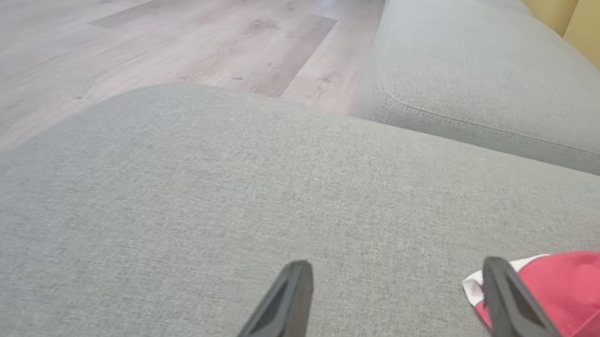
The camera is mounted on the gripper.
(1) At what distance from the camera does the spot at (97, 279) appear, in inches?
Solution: 9.1 in
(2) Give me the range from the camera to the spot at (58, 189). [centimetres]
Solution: 29.8 cm
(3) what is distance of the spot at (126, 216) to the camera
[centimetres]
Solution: 27.3 cm
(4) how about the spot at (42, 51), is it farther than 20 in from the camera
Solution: yes
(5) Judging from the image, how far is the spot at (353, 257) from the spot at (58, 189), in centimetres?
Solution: 18.7 cm
